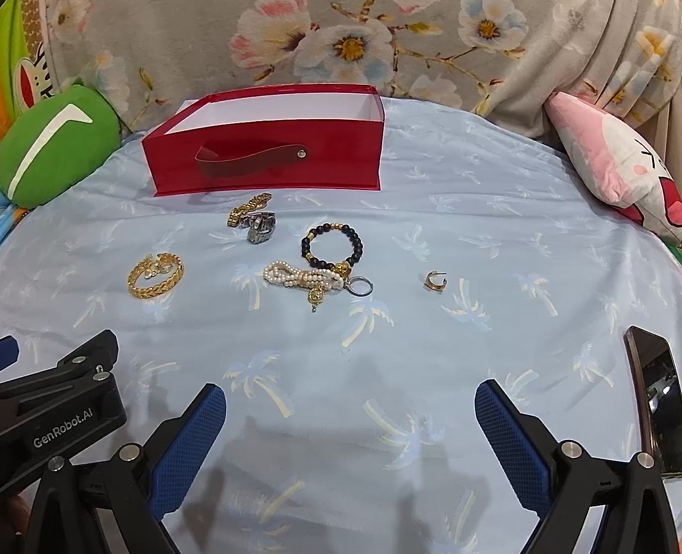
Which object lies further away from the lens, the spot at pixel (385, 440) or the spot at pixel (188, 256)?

Between the spot at pixel (385, 440) and the spot at pixel (188, 256), the one lying at greater depth is the spot at pixel (188, 256).

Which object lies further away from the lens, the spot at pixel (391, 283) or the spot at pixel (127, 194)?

Between the spot at pixel (391, 283) and the spot at pixel (127, 194), the one lying at greater depth is the spot at pixel (127, 194).

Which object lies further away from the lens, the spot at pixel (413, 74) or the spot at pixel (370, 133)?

Between the spot at pixel (413, 74) and the spot at pixel (370, 133), the one lying at greater depth is the spot at pixel (413, 74).

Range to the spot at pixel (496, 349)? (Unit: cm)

The z-distance from the camera to the spot at pixel (496, 349) is 20.7 centimetres.

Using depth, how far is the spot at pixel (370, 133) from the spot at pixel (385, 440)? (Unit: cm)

The spot at pixel (370, 133) and the spot at pixel (385, 440) are 31.3 centimetres apart.

